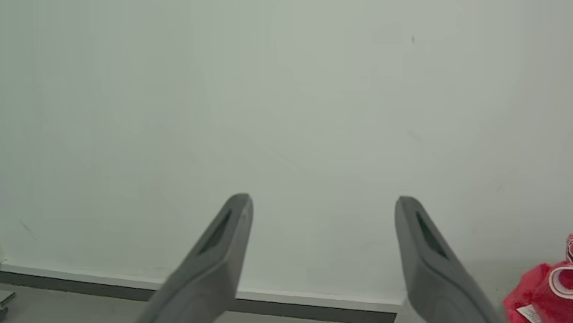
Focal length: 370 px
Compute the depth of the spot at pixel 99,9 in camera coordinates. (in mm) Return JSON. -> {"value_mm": 687}
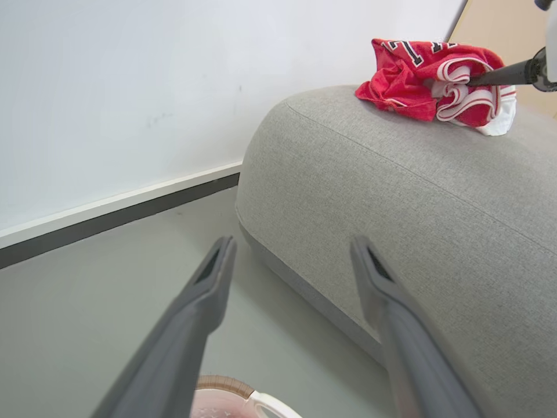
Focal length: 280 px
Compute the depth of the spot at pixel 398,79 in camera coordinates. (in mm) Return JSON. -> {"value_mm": 377}
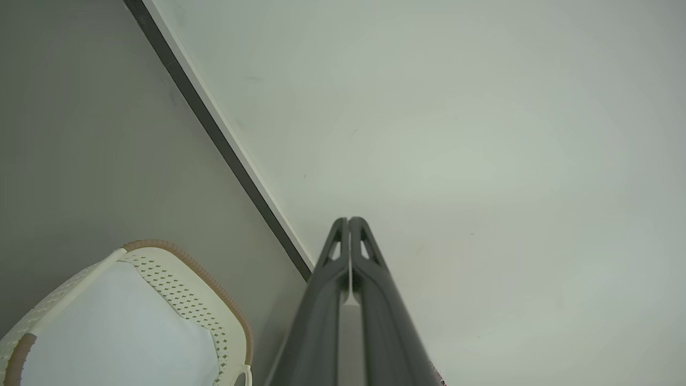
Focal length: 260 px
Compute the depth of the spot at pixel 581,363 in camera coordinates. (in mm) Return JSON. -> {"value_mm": 1023}
